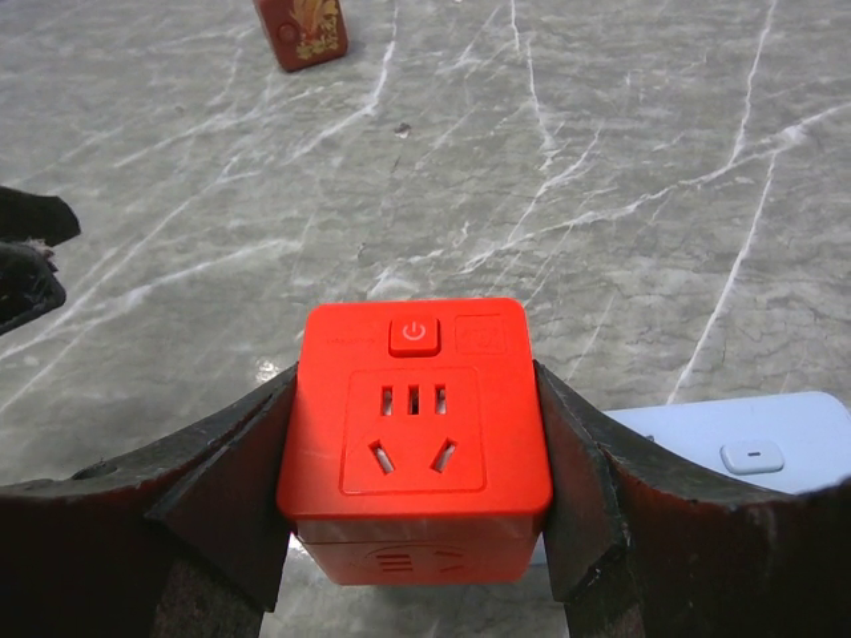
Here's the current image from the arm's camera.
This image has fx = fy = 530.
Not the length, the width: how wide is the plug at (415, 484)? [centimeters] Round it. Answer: 6
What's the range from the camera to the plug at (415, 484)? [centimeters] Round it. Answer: 11
